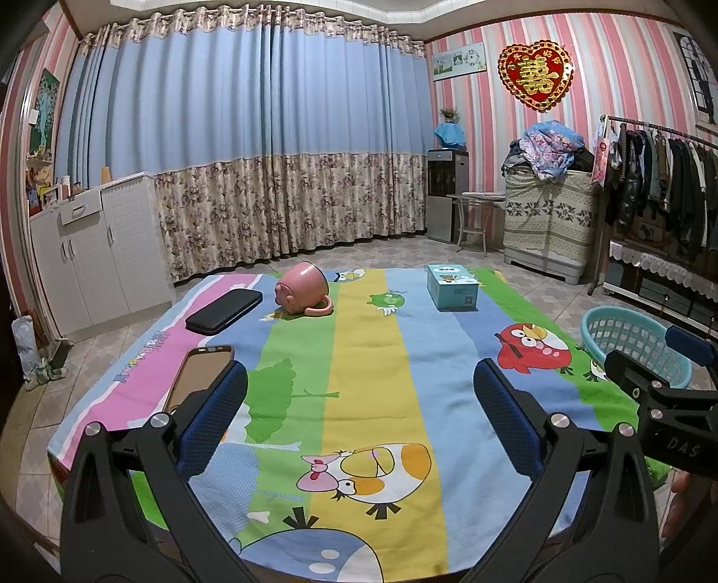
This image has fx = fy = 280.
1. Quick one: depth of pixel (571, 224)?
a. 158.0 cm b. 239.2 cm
a.
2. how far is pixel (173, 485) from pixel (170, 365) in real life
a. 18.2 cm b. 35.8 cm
b.
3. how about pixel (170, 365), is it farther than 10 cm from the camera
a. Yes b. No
a.
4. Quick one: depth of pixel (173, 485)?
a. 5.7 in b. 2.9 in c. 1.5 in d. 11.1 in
c.
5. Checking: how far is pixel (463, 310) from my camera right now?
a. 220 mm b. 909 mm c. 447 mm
c.
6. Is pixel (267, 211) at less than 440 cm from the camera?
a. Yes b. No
a.
